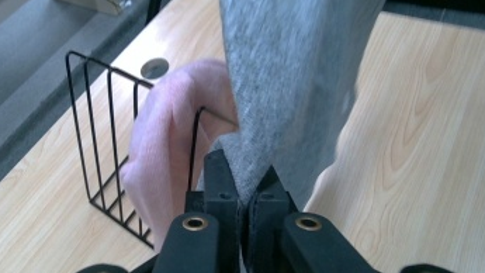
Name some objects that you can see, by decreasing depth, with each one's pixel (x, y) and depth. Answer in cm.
black wire basket: [103, 121]; 47.2 cm
pink cloth: [155, 176]; 21.9 cm

